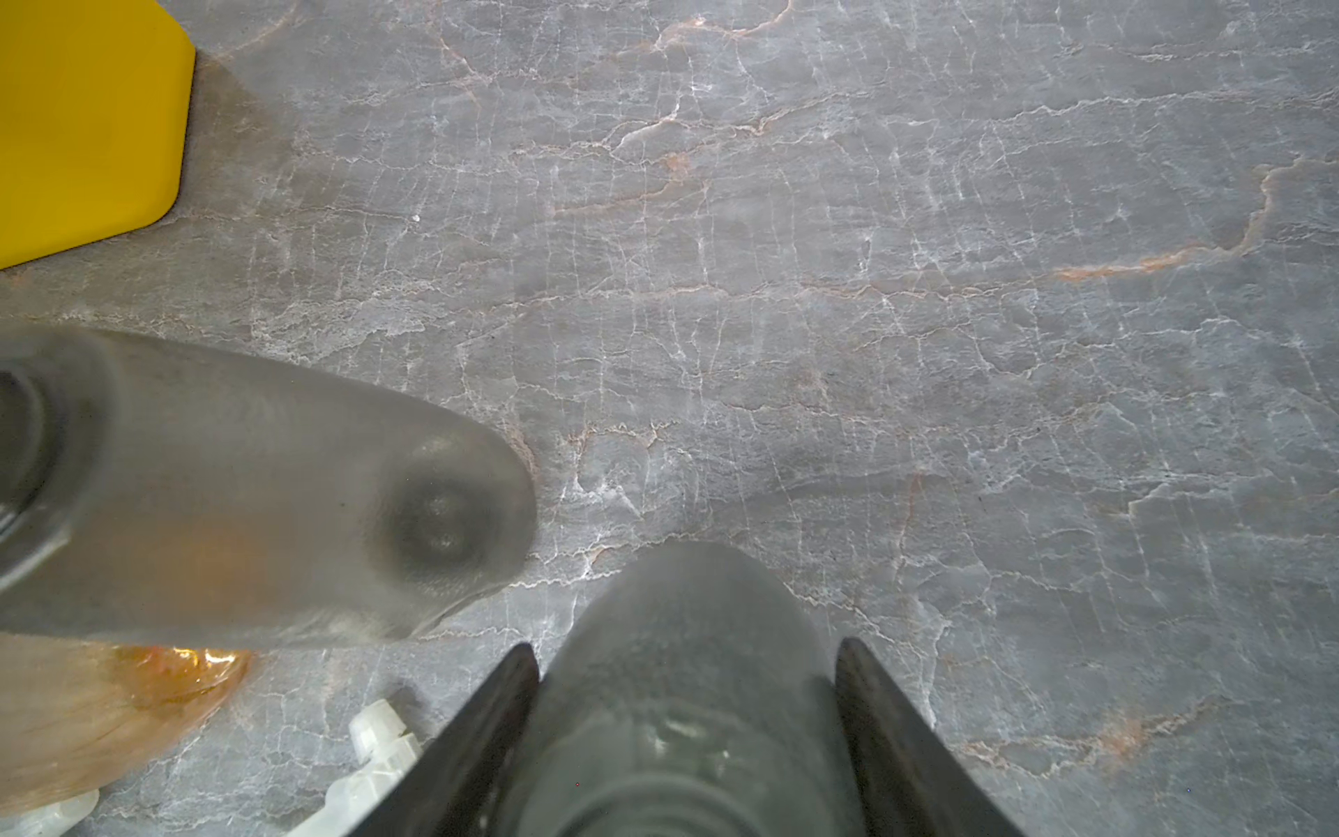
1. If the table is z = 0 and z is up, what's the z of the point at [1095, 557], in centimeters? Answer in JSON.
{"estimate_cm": 0.0}
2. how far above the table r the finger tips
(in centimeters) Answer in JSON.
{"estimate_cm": 9.3}
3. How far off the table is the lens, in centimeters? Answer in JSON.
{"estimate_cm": 19.8}
